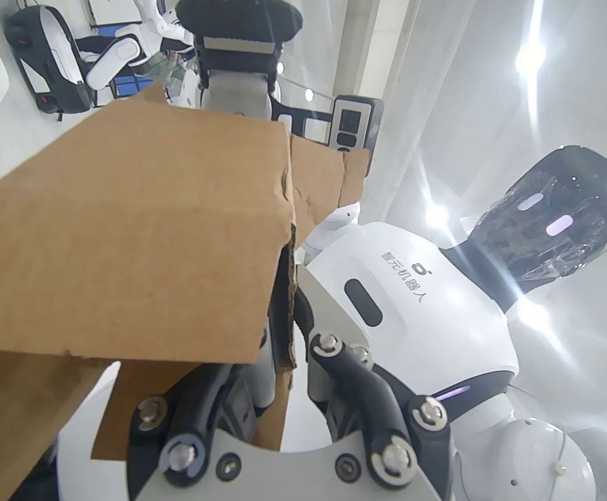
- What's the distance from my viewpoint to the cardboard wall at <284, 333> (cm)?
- Around 10.9 cm.
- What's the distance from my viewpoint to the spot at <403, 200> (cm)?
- Around 519.2 cm.
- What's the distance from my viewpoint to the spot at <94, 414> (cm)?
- Around 32.6 cm.
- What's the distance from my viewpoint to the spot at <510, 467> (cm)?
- Around 27.5 cm.
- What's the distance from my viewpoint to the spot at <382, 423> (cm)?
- Around 6.2 cm.
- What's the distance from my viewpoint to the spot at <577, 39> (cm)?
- Around 297.6 cm.
